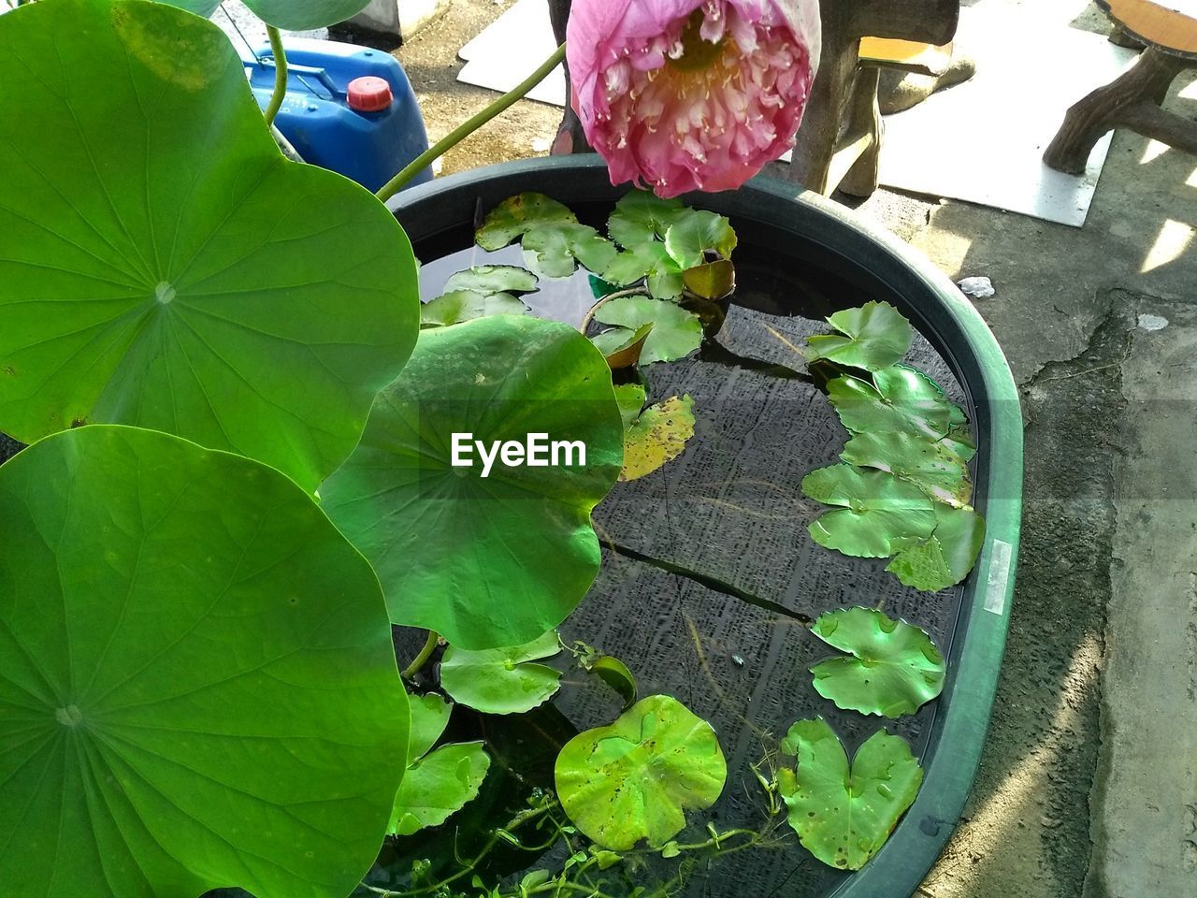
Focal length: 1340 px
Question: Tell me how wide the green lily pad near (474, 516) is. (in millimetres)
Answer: 273 millimetres

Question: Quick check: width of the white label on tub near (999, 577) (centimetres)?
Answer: The white label on tub near (999, 577): about 1.8 centimetres.

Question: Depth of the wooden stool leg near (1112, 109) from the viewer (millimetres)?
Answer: Somewhere near 2442 millimetres.

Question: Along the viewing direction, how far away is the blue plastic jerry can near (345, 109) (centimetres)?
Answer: Approximately 191.4 centimetres.

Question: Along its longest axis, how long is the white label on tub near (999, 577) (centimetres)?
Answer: Approximately 6.4 centimetres.

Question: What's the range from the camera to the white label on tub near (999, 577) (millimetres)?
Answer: I'd estimate 1180 millimetres.

